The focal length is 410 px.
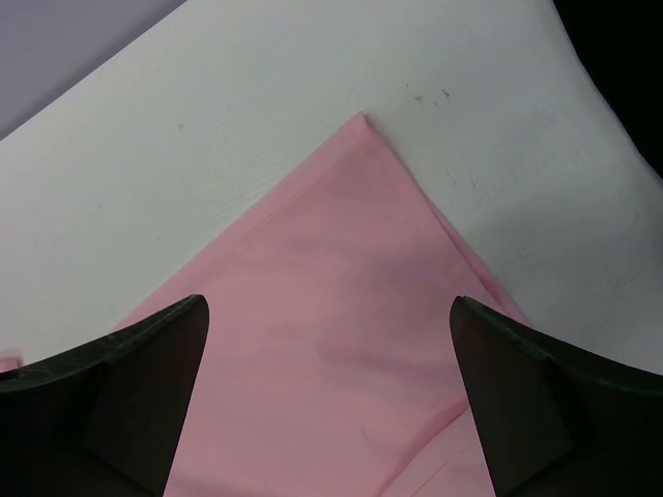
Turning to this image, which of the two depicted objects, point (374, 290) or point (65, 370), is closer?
point (65, 370)

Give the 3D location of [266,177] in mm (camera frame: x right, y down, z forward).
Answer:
(-44, -49, 286)

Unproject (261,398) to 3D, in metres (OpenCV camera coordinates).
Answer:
(-0.046, 0.103, 0.277)

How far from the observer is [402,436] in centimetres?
24.7

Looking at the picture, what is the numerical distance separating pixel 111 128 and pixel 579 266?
0.353 meters

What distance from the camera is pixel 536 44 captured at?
0.769ft

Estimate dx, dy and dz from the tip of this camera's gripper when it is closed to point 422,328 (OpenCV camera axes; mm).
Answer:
(59, 31, 97)

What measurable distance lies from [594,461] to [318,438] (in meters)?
0.222

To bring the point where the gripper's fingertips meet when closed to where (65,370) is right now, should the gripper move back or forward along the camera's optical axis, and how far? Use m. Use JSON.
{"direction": "back", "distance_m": 0.070}

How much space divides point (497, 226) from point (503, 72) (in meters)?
0.091

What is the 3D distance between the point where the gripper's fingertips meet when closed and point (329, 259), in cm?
11.9

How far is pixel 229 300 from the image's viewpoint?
11.41 inches

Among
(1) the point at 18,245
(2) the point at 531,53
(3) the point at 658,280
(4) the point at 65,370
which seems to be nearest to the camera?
(4) the point at 65,370

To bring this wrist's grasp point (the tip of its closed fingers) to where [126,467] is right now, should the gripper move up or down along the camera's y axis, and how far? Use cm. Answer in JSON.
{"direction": "down", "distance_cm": 3.1}

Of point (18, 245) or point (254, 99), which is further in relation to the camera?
point (18, 245)

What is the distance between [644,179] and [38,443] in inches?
10.62

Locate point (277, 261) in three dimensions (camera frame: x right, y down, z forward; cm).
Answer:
(-3.6, 1.0, 28.0)

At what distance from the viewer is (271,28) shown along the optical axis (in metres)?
0.290

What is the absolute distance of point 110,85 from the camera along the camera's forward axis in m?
0.336

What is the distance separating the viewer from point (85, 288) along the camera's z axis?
33.4 centimetres

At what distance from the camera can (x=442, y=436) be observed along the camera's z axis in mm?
238

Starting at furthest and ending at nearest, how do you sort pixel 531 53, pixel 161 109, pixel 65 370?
pixel 161 109 > pixel 531 53 > pixel 65 370

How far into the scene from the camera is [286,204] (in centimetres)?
27.9

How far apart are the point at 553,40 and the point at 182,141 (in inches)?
10.08

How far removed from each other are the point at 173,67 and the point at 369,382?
10.85 inches

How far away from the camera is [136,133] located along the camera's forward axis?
325 millimetres
